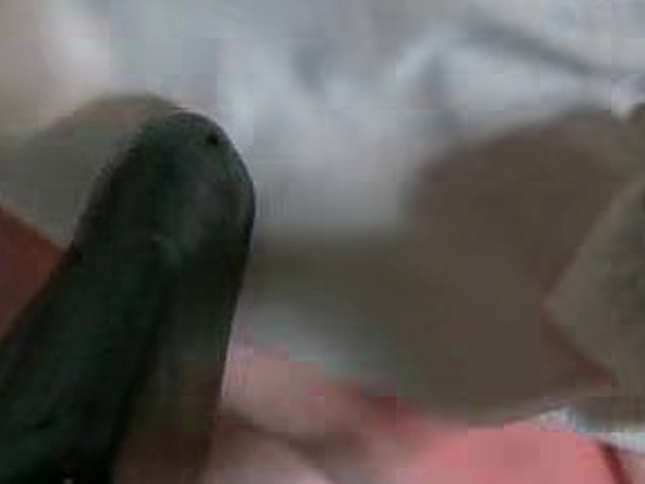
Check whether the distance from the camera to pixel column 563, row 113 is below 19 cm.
yes
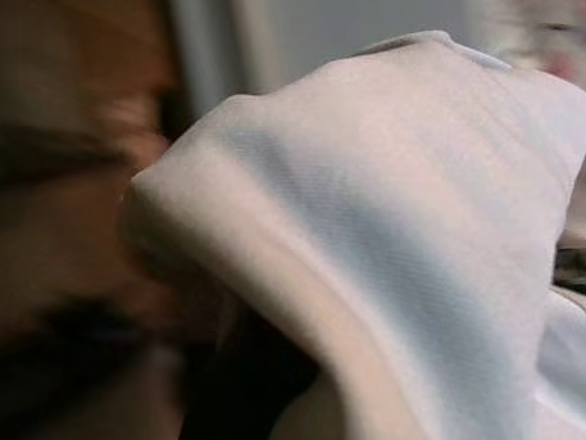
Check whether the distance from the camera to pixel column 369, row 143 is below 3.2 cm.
no
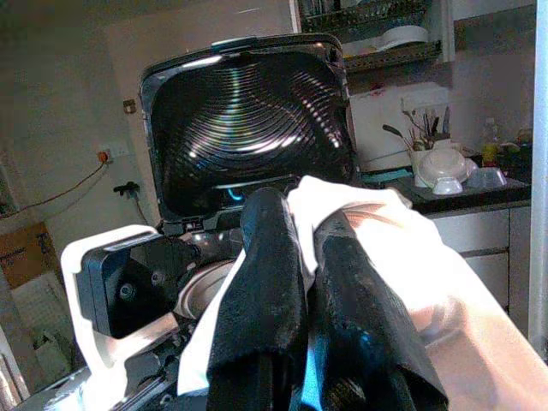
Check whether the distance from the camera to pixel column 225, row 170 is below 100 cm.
yes
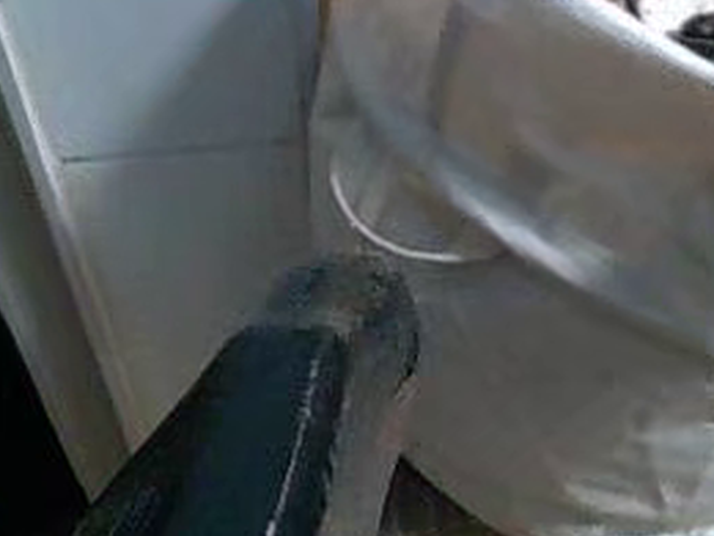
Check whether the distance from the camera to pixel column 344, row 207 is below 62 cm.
yes
